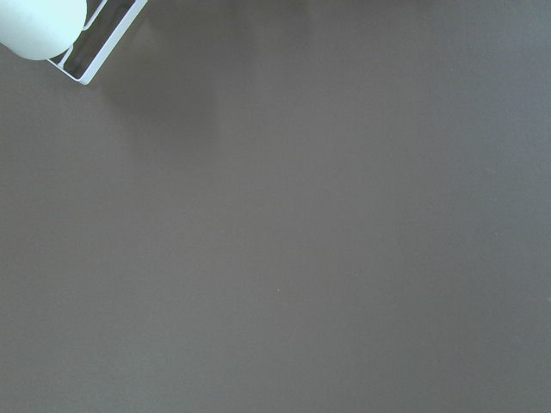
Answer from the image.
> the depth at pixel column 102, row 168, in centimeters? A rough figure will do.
39 cm
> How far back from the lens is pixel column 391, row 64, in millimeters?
380 mm
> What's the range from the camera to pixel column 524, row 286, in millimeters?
380 mm
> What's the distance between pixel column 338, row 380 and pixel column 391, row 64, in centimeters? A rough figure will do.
31 cm
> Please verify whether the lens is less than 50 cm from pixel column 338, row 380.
Yes
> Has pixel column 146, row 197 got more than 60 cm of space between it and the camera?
No
